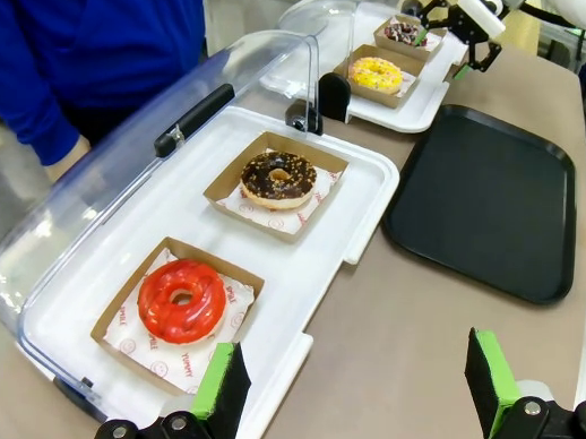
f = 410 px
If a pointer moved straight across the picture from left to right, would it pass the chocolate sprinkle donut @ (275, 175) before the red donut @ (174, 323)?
no
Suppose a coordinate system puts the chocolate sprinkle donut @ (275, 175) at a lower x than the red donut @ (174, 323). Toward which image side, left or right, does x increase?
left
